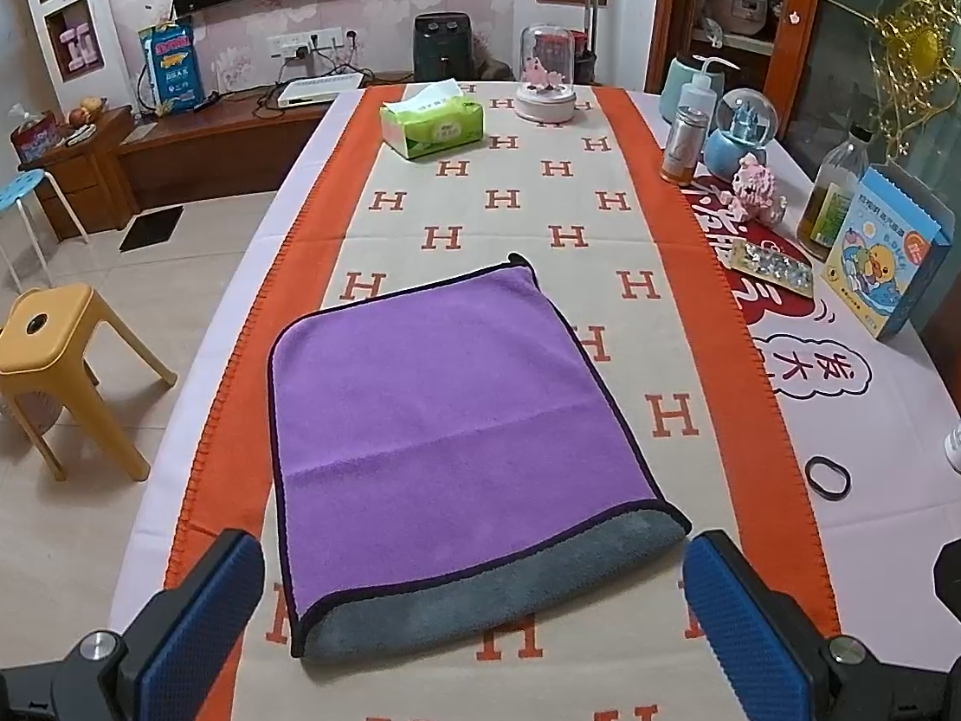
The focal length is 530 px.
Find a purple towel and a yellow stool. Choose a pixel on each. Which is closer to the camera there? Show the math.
Purple towel: at (463, 475), depth ≈ 41.4 cm
Yellow stool: at (40, 350), depth ≈ 93.8 cm
Depths: 41.4 < 93.8
Answer: purple towel
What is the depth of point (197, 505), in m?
0.398
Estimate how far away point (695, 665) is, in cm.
31.6
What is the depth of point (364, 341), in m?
0.500
